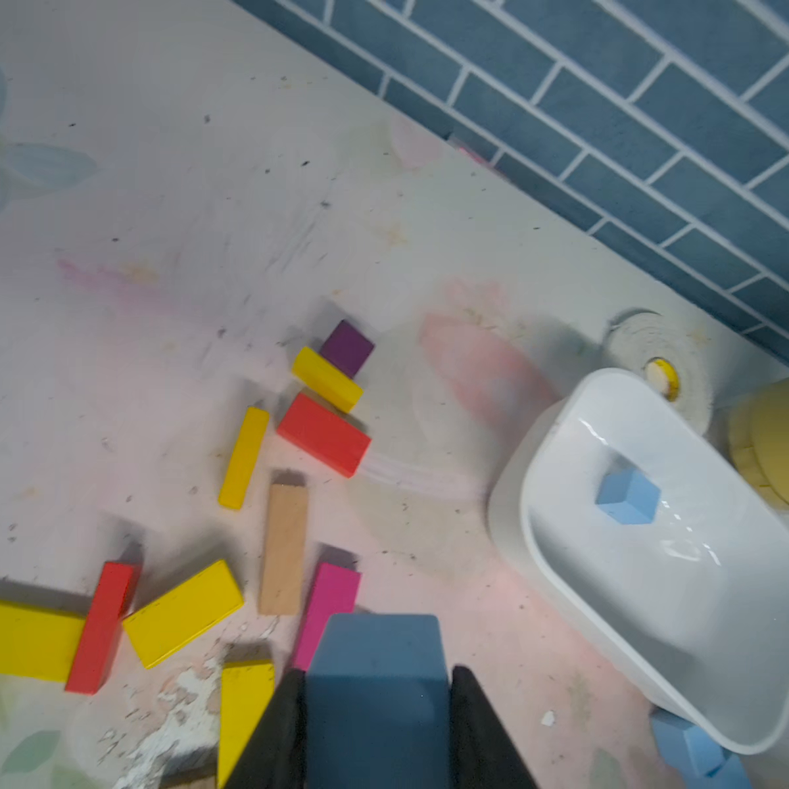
### Could you tell me the width of the yellow block at (183, 615) (millimeters)?
28

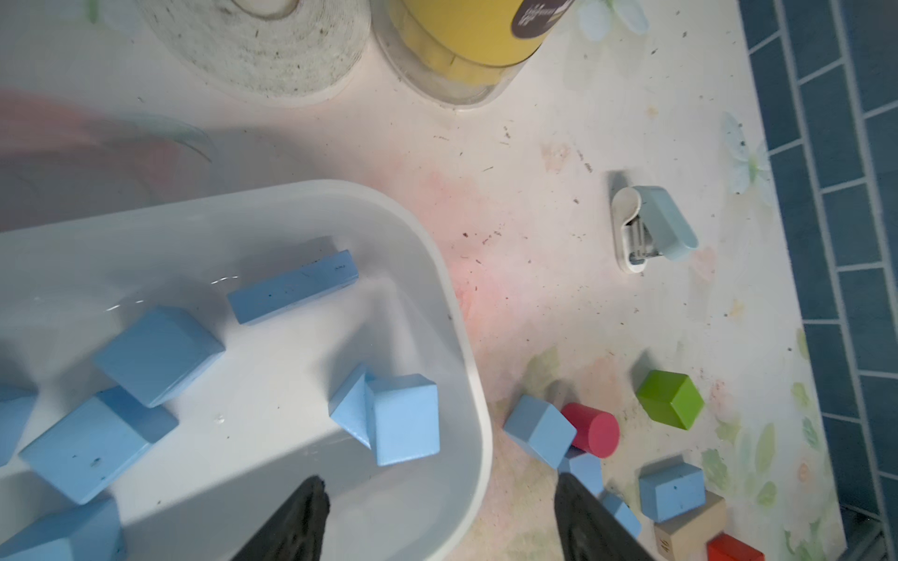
### Could you tell me the width of the large block at (332, 273) (millimeters)?
16

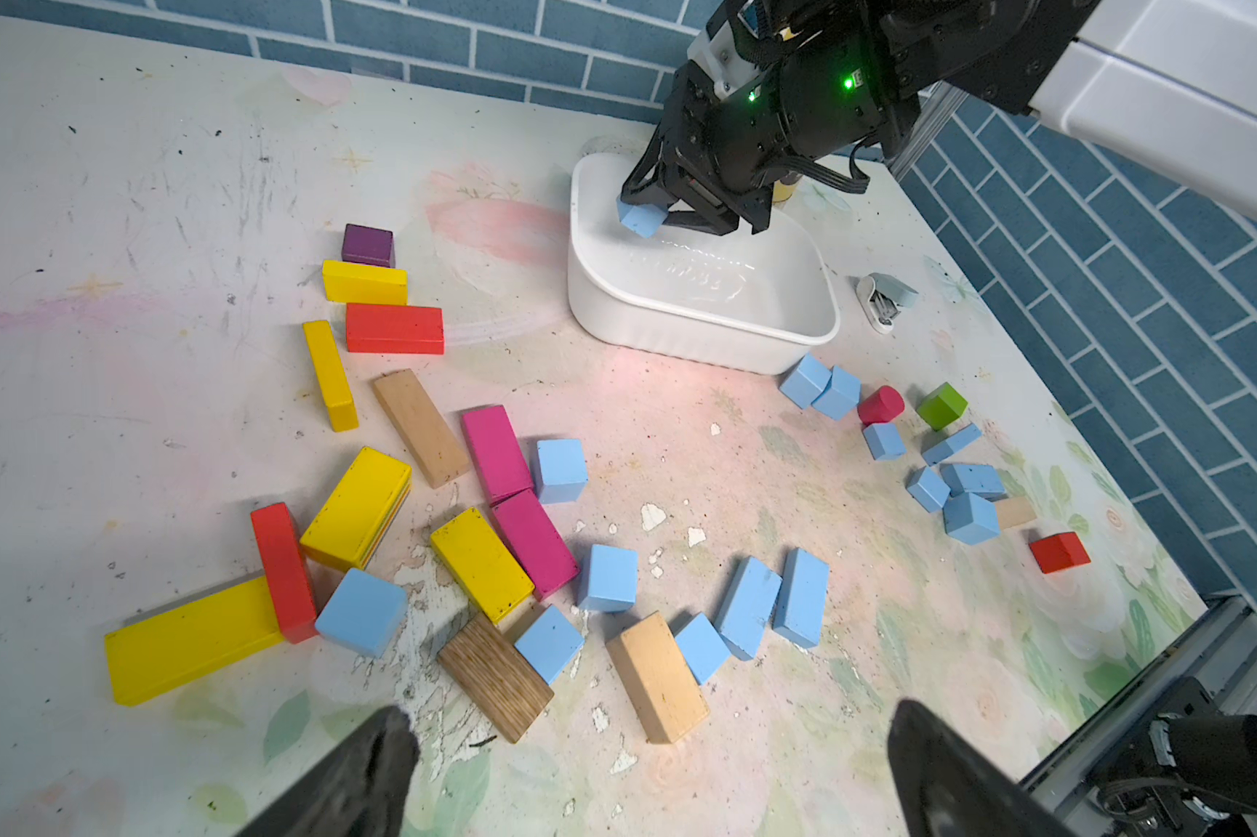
### Could you tell me the width of the light blue cube at (360, 617) (millimeters)?
34

